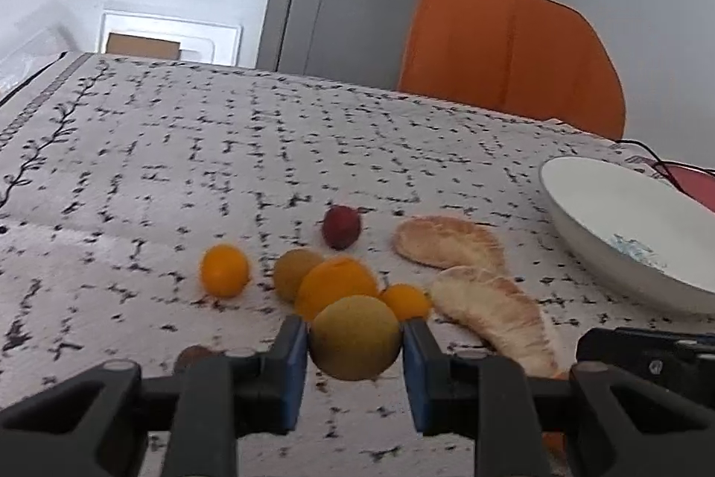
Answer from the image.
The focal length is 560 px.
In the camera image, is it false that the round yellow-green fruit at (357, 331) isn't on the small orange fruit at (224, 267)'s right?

yes

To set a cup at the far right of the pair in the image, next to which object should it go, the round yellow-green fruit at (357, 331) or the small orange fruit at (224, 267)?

the round yellow-green fruit

